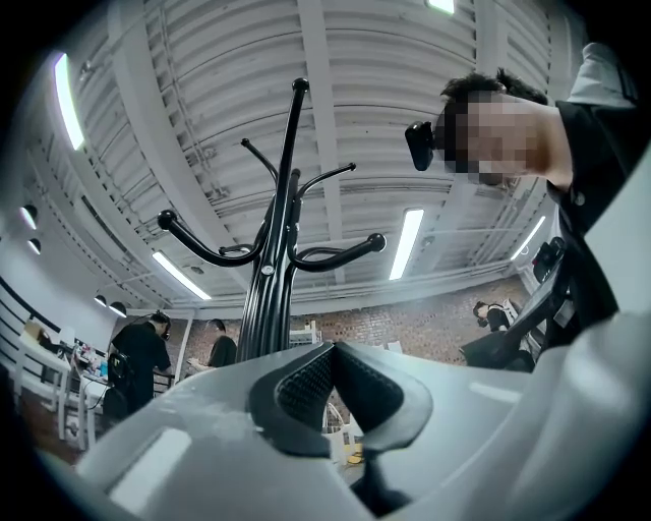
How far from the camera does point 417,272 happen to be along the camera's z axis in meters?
2.976

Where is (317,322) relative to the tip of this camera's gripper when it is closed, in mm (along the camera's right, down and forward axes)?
(-283, 987, 2644)

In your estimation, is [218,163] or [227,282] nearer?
[218,163]

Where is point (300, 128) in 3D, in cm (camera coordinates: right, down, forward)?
(-30.1, -129.7, 114.0)

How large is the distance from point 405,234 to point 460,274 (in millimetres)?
2362

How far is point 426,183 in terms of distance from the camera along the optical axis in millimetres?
1645

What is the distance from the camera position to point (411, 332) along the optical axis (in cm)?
253.0

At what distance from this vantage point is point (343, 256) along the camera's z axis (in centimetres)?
15.8

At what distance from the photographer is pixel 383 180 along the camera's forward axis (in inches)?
63.62

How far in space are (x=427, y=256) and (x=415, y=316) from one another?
1188mm

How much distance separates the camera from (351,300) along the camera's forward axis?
2976mm

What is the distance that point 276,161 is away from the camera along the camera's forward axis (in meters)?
1.348

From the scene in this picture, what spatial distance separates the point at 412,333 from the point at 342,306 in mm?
1416

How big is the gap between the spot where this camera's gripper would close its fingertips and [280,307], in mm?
69

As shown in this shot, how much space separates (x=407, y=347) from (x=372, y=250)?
9.623 feet

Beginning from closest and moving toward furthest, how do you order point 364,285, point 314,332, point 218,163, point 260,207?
point 218,163 < point 260,207 < point 314,332 < point 364,285

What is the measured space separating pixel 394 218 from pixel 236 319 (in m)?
3.482

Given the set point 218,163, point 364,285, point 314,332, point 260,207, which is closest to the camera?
point 218,163

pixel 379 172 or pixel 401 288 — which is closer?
pixel 379 172

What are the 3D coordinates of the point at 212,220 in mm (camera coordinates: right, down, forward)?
(-1511, -579, 1591)

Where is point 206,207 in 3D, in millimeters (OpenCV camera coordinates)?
(-1533, -726, 1496)

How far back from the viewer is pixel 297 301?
2.902m

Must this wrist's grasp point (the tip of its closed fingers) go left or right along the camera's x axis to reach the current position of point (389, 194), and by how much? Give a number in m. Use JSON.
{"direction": "right", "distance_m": 0.699}

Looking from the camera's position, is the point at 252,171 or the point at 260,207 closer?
the point at 252,171

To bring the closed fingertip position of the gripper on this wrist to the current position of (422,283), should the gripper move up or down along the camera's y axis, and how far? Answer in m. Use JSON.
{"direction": "down", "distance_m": 0.279}

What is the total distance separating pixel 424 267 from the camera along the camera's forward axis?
281.3cm

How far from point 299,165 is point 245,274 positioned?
5.989 ft
